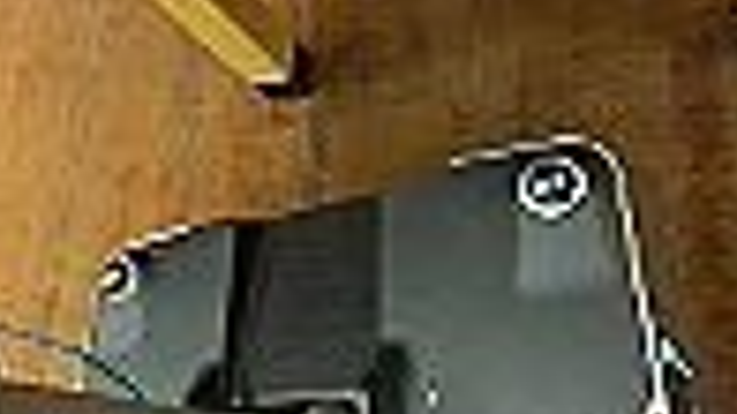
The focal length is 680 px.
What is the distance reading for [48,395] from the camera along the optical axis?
32.3 cm

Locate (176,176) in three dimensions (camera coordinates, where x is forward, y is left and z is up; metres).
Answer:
(1.252, 0.361, 0.057)

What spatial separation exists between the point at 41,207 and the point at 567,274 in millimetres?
1229

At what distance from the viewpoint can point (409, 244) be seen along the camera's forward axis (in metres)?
0.660

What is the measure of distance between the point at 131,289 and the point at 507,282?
1.526ft

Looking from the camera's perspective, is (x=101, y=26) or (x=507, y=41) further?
(x=101, y=26)

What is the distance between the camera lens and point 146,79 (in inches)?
54.52

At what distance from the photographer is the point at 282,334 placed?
2.375 feet

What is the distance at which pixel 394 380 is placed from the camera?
23.89 inches

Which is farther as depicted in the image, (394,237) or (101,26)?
(101,26)

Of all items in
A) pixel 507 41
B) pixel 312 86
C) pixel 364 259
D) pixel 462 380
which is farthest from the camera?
pixel 312 86

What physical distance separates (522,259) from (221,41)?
605mm

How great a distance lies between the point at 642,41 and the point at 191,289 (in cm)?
65.6

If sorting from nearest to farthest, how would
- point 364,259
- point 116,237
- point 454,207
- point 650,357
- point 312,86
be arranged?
point 650,357 → point 454,207 → point 364,259 → point 312,86 → point 116,237

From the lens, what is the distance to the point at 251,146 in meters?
1.178

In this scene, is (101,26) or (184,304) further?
(101,26)

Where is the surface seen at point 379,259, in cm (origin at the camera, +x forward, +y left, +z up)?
(67.0, -1.0, -5.2)

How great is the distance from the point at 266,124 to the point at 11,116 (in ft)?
2.731

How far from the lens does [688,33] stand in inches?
35.47

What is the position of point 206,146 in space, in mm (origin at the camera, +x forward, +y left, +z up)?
(1233, 299, 111)

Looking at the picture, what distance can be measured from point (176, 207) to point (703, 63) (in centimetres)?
85.3

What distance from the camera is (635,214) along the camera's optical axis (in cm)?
57.4

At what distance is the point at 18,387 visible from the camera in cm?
31.0
